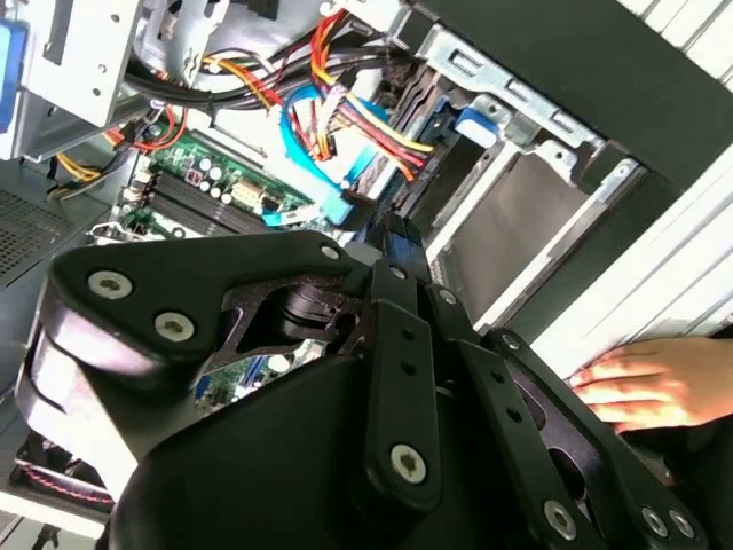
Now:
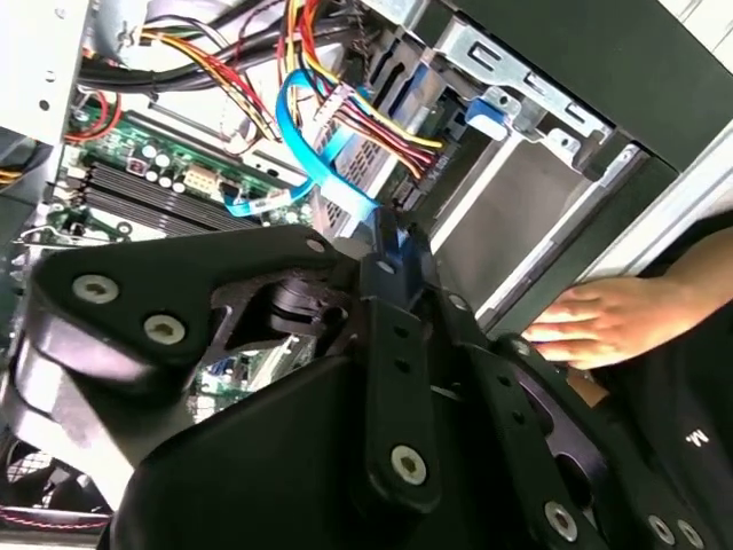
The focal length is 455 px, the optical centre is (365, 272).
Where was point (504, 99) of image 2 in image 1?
[492, 108]
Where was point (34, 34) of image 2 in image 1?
[94, 35]
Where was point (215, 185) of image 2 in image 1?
[259, 199]
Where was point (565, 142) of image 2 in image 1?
[559, 155]
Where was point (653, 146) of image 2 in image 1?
[650, 161]
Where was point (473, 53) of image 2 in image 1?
[454, 60]
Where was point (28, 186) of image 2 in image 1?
[106, 188]
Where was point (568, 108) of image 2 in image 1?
[554, 117]
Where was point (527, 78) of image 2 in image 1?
[509, 85]
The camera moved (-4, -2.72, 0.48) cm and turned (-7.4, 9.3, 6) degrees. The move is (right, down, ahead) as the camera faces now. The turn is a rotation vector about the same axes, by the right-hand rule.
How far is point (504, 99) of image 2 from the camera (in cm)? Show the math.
In image 1: (492, 108)
Lens distortion: small
Corrected for the turn = (492, 108) rotated by (7.4, -9.3, -6) degrees = (399, 35)
Shift in x = 399 - 504 = -105 px
Pixels from centre = 399 - 365 = 34 px
Depth = (focal length * move right - pixels from centre * move ahead) / shift = (455 * (-4) - 34 * 0.48) / (-105) = (-1820 - 16.32) / (-105) = -1836.32 / (-105) = 17.5 cm
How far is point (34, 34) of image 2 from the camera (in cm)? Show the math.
In image 1: (94, 35)
Lens distortion: small
Corrected for the turn = (94, 35) rotated by (7.4, -9.3, -6) degrees = (-82, -43)
Shift in x = -82 - 34 = -116 px
Pixels from centre = -82 - 365 = -447 px
Depth = (focal length * move right - pixels from centre * move ahead) / shift = (455 * (-4) - (-447) * 0.48) / (-116) = (-1820 - (-214.56)) / (-116) = -1605.44 / (-116) = 13.8 cm
